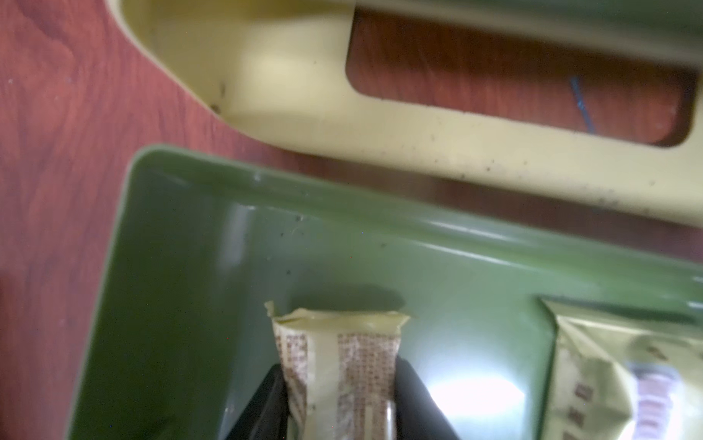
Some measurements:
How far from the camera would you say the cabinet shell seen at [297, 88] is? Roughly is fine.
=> Depth: 10cm.
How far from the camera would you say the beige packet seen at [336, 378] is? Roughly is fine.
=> Depth: 7cm.
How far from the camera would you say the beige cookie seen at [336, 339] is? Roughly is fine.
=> Depth: 7cm.
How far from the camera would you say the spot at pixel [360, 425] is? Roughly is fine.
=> Depth: 8cm.
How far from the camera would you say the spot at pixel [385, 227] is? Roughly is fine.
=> Depth: 10cm.
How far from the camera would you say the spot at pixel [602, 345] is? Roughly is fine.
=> Depth: 9cm.
